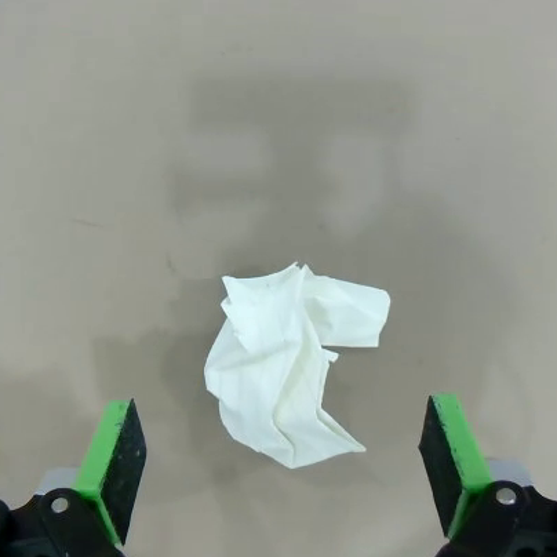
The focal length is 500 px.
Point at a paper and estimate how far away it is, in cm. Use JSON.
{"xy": [268, 360], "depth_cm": 15.7}
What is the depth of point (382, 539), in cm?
20.4
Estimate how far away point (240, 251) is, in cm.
18.2
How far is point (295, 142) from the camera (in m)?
0.175
